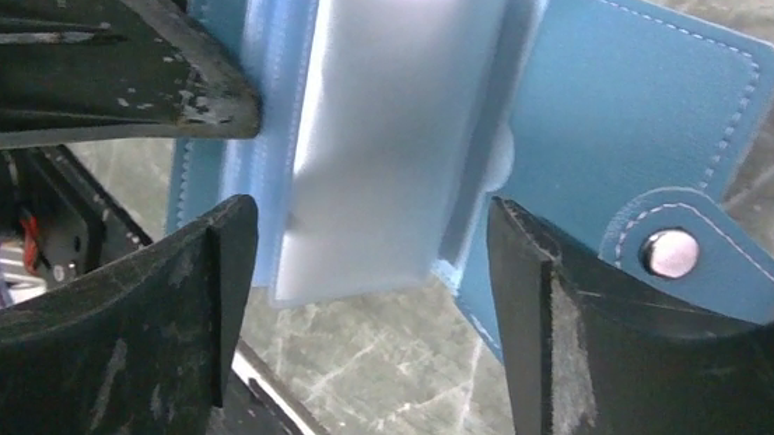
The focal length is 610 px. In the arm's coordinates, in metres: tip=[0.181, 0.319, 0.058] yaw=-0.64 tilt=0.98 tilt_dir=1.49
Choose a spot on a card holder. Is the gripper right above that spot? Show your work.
Card holder: at (630, 83)
Where the gripper would land: (407, 202)
Offset right in the image: about 0.055 m
Offset up in the image: about 0.031 m
Image right, in the arm's axes = (cos(yaw), sin(yaw)) = (cos(-0.64), sin(-0.64)) = (0.802, -0.597)
Image up, in the arm's axes = (-sin(yaw), cos(yaw)) = (0.597, 0.802)
Move = offset right * image right + offset up * image up = 0.055 * (0.802, -0.597) + 0.031 * (0.597, 0.802) = (0.063, -0.008) m
Goal = tip + move = (0.181, 0.319) + (0.063, -0.008) = (0.244, 0.311) m
Distance to move = sqrt(0.063^2 + (-0.008)^2) = 0.064 m
Lined up (within 0.02 m)? 0.064 >= 0.02, so no
